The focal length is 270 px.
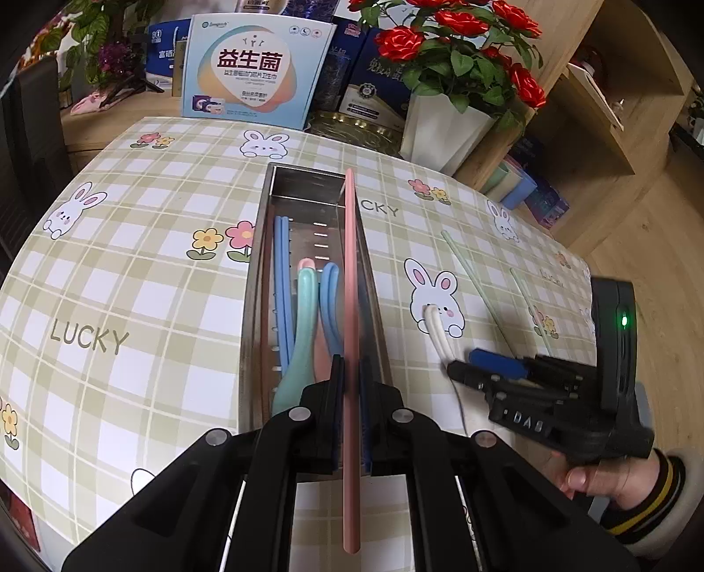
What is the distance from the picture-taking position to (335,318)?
22.2cm

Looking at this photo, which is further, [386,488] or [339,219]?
[339,219]

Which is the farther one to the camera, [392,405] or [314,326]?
[314,326]

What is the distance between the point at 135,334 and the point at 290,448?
17.7 cm

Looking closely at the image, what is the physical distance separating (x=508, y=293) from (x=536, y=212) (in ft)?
1.77

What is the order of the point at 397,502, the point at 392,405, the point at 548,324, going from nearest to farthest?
1. the point at 392,405
2. the point at 397,502
3. the point at 548,324

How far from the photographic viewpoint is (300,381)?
0.17 metres

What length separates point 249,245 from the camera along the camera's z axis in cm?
24.1

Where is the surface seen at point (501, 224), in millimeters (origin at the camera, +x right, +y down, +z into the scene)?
(300, -135, 466)

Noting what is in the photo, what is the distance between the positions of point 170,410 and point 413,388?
0.629 feet

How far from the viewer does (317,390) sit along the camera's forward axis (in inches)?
3.72

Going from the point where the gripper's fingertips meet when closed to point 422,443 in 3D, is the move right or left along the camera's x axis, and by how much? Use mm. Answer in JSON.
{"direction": "right", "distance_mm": 20}

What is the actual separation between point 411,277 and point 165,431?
271 mm

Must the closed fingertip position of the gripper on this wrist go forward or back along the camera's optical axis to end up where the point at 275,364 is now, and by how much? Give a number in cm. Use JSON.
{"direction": "forward", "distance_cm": 5.6}

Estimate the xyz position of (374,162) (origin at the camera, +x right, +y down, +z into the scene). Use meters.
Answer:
(0.040, -0.218, 0.416)

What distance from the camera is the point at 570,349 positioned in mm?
338

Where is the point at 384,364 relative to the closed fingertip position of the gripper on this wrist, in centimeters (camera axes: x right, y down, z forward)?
(2.2, 1.2, 4.0)

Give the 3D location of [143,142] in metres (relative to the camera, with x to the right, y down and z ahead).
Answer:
(-0.320, -0.232, 0.277)

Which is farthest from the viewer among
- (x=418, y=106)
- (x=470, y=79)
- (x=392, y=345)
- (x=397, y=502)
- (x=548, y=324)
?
(x=418, y=106)

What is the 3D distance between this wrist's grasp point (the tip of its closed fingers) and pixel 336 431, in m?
0.06

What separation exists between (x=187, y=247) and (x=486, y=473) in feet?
0.87

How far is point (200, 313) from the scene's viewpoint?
0.19 m

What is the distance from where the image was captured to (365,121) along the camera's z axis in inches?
22.94

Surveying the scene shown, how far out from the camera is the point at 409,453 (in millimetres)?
65

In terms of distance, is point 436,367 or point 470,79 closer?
point 436,367

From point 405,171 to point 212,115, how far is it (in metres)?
0.41

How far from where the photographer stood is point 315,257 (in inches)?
10.23
